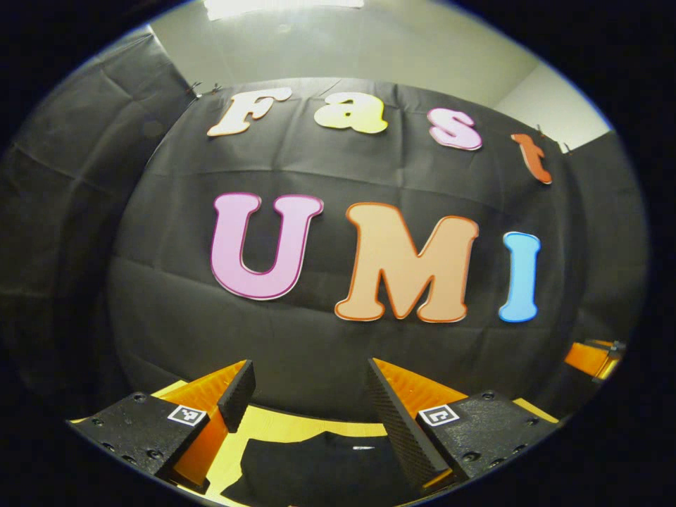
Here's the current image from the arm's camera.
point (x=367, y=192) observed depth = 20.7 in.
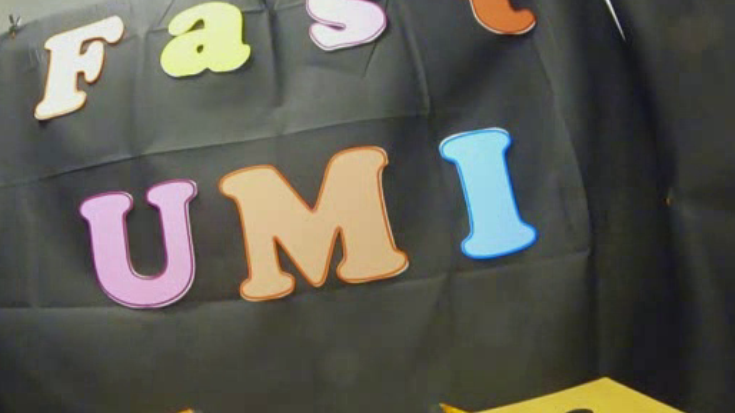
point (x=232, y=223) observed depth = 37.0 in.
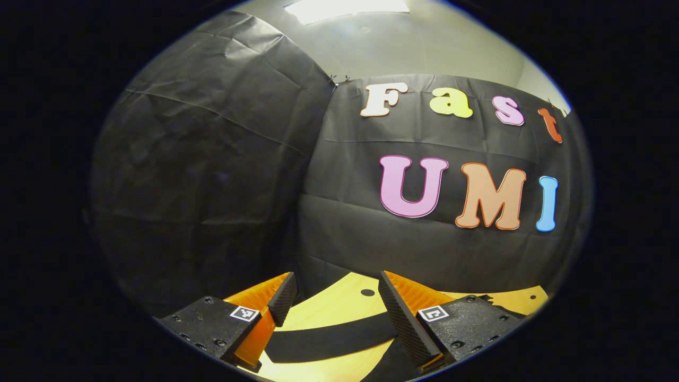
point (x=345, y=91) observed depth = 35.9 in.
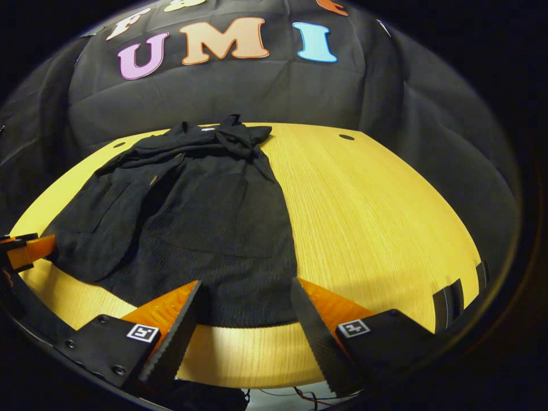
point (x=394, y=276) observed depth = 6.3 in.
